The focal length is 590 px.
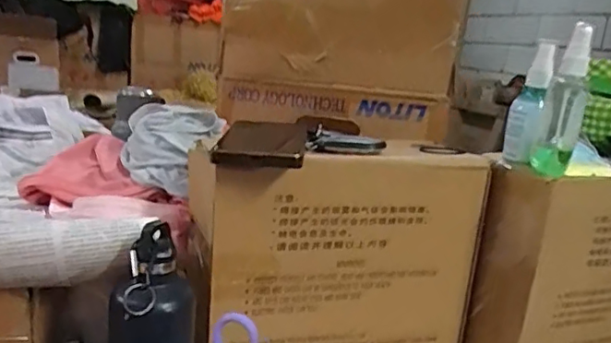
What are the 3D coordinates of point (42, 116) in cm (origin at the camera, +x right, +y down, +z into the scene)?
(-62.4, -12.9, 139.8)

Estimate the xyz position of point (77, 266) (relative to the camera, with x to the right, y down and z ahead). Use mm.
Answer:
(-193, 80, 488)

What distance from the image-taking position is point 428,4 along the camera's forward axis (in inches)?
31.13

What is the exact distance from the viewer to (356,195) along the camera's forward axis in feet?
1.838

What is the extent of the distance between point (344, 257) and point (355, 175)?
0.279ft

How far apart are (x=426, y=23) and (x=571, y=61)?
26.8 centimetres

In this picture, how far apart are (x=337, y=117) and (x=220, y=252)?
34.0 cm

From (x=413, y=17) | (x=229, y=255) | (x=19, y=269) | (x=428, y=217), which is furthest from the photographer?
(x=413, y=17)

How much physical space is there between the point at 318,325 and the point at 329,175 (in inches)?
6.12

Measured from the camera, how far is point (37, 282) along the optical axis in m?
0.489

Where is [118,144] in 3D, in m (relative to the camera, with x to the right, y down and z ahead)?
(-0.243, -0.034, 0.765)

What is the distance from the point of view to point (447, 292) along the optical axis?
62.4 cm

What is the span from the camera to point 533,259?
0.569 meters

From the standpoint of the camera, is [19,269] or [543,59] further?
[543,59]

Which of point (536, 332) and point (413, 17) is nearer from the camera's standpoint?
point (536, 332)

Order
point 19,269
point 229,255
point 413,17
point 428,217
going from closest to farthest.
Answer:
point 19,269 < point 229,255 < point 428,217 < point 413,17

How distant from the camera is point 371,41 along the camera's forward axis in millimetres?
825

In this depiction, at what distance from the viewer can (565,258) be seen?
0.584 metres

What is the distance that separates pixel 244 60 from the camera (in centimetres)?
83.5

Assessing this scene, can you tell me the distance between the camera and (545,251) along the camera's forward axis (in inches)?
22.35

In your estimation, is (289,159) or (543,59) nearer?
(289,159)

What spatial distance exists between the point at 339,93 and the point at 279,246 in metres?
0.325

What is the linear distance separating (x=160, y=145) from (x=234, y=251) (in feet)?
0.670
